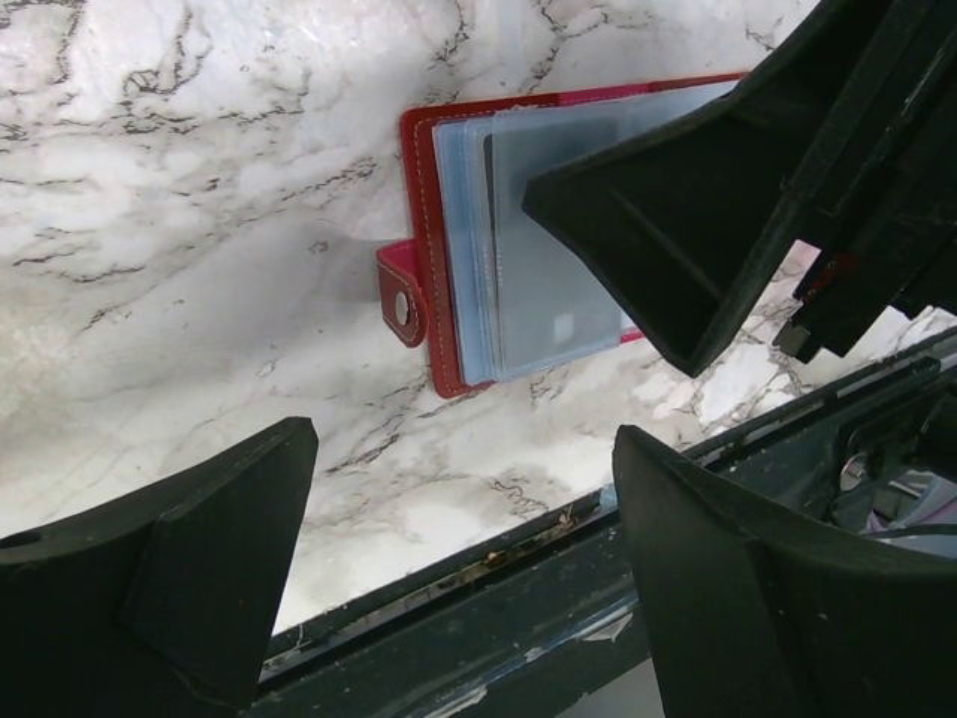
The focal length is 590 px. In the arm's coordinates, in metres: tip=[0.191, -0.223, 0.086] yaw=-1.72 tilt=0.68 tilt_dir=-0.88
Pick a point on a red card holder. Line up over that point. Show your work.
Red card holder: at (410, 322)
Spot straight below the gripper: (366, 349)
Offset right in the image ~ 0.001 m
Offset up in the image ~ 0.021 m
Image right, in the arm's axes = (cos(yaw), sin(yaw)) = (cos(-1.72), sin(-1.72)) = (-0.149, -0.989)
Image up, in the arm's axes = (-sin(yaw), cos(yaw)) = (0.989, -0.149)
Move = offset right * image right + offset up * image up = 0.001 * (-0.149, -0.989) + 0.021 * (0.989, -0.149) = (0.021, -0.004) m
New position = tip + move = (0.191, -0.223) + (0.021, -0.004) = (0.212, -0.227) m
Distance to move = sqrt(0.021**2 + (-0.004)**2) = 0.021 m
Lined up before the move (within 0.02 m)? 0.021 >= 0.02, so no
